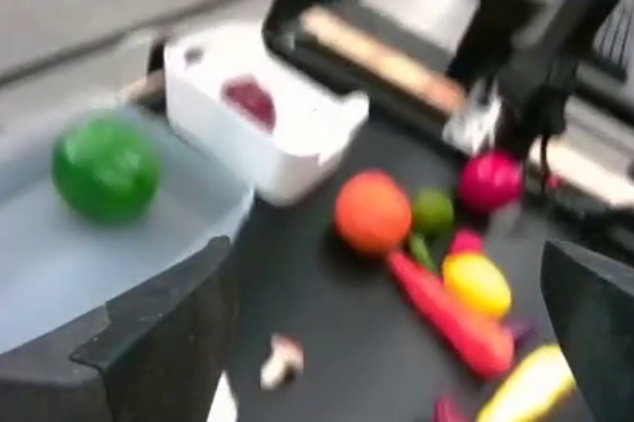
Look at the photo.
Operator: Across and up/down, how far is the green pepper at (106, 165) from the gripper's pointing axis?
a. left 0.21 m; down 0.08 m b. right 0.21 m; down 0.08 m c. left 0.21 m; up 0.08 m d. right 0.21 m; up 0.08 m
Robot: a
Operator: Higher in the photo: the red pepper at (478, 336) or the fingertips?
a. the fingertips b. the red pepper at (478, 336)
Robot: a
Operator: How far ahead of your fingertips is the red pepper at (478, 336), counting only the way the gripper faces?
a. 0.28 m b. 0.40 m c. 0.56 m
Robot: a
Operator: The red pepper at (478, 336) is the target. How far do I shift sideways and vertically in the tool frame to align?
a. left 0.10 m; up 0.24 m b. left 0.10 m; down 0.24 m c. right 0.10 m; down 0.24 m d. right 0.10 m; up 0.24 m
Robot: c
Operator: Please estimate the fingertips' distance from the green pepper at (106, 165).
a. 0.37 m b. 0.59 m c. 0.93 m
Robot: a
